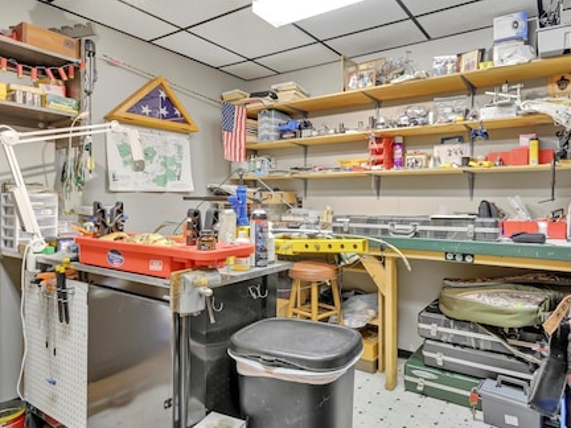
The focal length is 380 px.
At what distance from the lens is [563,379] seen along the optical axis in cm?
194

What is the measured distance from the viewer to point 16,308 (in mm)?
2568

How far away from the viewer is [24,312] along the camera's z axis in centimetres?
226

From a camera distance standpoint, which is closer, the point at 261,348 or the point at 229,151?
the point at 261,348

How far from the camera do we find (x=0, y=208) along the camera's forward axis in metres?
2.43

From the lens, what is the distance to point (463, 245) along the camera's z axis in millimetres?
2345

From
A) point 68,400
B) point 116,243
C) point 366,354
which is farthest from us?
point 366,354

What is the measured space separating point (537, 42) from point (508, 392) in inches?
84.7

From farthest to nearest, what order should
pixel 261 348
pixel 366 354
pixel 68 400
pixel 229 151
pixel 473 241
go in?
1. pixel 229 151
2. pixel 366 354
3. pixel 473 241
4. pixel 68 400
5. pixel 261 348

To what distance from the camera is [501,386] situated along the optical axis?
233 centimetres

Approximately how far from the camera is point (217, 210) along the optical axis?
1.84 meters

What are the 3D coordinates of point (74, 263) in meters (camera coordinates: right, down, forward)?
(-1.00, 0.23, 1.87)

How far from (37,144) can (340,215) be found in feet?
7.62

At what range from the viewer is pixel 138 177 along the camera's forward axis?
3.21 meters

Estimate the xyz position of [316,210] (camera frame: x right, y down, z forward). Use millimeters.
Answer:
(305, -35, 3629)

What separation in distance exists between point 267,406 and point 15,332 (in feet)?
6.72

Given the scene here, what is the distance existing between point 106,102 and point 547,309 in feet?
11.3

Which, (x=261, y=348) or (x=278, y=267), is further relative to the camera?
(x=278, y=267)

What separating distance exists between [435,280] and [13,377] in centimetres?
310

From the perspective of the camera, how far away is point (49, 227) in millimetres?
2392

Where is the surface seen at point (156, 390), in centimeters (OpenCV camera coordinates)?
(-50, 69, 155)

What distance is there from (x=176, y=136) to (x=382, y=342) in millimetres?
2510
